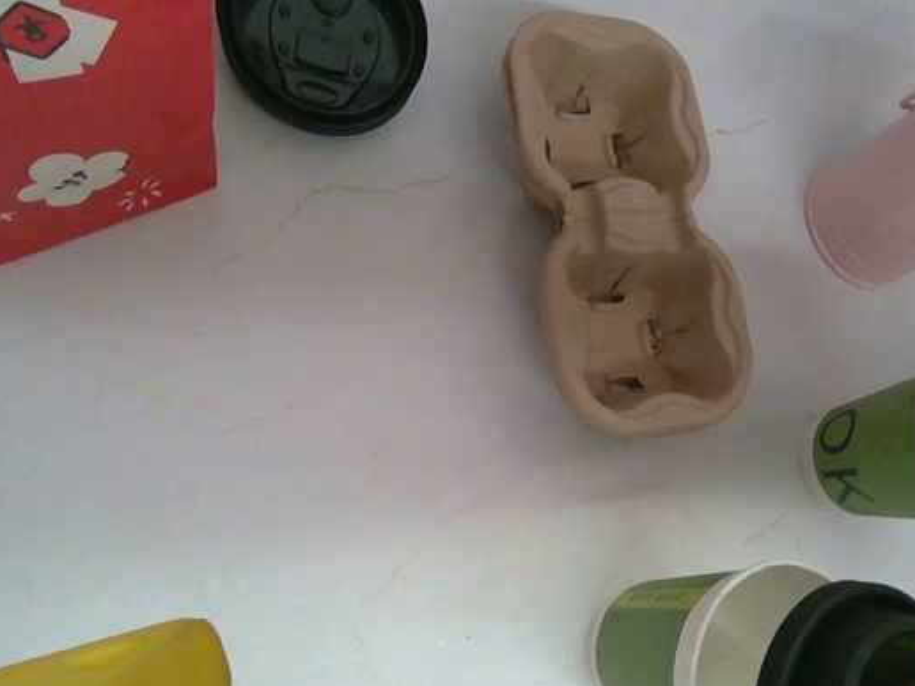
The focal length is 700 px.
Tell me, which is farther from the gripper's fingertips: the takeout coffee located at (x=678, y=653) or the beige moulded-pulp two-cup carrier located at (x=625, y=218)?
the beige moulded-pulp two-cup carrier
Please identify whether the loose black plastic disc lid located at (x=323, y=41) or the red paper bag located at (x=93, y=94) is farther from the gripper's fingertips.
the loose black plastic disc lid
